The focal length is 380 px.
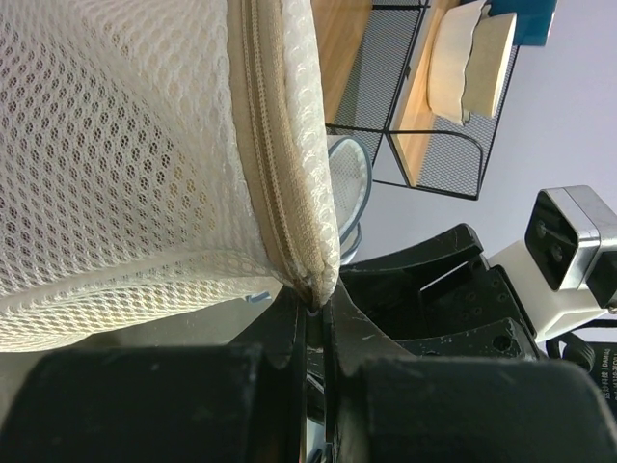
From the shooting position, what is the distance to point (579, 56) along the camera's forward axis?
1.887ft

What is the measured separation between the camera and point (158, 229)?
4.82 inches

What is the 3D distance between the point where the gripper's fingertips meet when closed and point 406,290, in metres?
0.10

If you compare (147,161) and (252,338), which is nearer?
(252,338)

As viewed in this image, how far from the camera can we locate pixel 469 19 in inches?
15.95

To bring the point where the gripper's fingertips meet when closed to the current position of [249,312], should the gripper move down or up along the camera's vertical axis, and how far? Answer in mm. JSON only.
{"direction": "down", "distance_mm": 94}

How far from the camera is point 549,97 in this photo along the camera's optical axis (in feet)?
1.99

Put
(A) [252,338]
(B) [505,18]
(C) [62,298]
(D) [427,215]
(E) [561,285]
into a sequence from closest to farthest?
(A) [252,338]
(C) [62,298]
(E) [561,285]
(B) [505,18]
(D) [427,215]

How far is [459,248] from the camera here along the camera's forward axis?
219mm

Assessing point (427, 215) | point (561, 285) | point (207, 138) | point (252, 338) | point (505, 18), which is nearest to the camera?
point (252, 338)

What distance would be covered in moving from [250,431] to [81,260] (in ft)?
0.39

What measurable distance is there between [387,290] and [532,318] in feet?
0.26

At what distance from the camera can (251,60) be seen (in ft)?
0.32

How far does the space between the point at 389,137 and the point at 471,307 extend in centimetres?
22.9

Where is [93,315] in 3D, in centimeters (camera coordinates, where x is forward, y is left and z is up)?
(13.9, 8.2, -3.1)

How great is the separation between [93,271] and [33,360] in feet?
0.72

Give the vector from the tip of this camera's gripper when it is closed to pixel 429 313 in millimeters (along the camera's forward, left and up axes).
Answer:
(76, -69, -29)

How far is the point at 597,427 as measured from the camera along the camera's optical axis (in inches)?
1.17

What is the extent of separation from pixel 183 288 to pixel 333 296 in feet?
0.19

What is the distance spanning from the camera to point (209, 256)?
0.12m

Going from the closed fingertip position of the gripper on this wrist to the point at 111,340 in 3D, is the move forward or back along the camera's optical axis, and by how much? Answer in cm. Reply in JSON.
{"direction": "forward", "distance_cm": 18.7}

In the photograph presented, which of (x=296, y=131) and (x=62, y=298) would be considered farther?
(x=62, y=298)

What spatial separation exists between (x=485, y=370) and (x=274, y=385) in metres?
0.02

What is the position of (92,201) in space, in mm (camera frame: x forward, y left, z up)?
(121, 72, 10)

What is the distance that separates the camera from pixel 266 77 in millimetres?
97

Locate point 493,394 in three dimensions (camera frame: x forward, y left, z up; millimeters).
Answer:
(31, -15, -14)

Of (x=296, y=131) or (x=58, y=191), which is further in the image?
(x=58, y=191)
